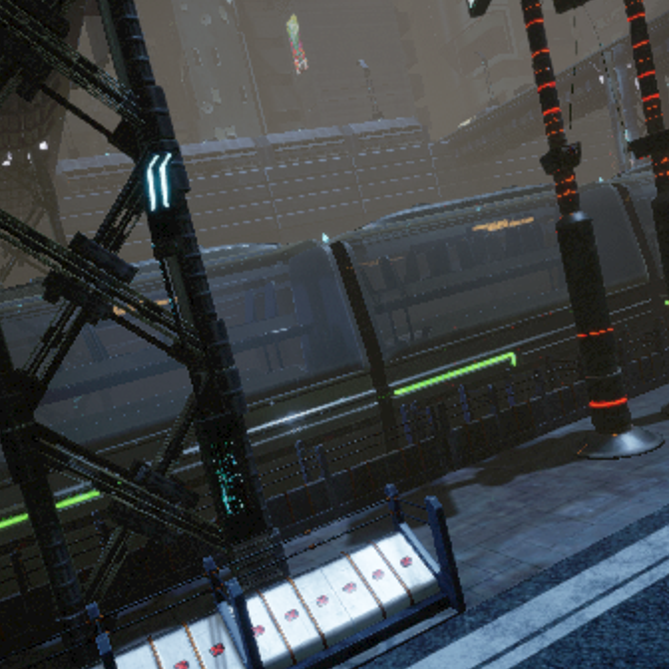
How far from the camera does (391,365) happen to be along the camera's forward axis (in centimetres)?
1282

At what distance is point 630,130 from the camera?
32.8m

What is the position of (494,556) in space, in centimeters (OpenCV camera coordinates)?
(200, 281, 789)

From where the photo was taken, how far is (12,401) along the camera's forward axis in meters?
7.12

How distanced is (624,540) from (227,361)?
5.33m

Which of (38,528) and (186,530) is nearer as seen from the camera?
(38,528)

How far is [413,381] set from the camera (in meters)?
13.0

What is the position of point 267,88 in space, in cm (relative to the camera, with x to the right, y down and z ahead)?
(-562, -2002, 5397)

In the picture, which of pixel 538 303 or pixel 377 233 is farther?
pixel 377 233

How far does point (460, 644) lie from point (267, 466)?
5988mm

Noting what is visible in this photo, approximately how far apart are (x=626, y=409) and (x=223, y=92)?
1830 inches

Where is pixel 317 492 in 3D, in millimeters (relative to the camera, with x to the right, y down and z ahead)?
(-296, 2662, 10420)

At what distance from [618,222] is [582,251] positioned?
6962mm

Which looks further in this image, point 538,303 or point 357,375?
point 538,303

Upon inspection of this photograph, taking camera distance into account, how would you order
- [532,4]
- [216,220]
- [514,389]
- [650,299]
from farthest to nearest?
1. [216,220]
2. [650,299]
3. [514,389]
4. [532,4]

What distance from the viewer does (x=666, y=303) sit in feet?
54.6

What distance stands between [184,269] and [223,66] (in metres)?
47.5

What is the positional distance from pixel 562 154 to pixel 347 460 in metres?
6.57

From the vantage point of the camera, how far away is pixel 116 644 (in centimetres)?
778

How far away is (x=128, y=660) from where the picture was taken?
19.4 feet

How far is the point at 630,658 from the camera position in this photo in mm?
5413

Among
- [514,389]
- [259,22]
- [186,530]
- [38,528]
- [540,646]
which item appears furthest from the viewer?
[259,22]

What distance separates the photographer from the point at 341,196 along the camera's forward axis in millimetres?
40266
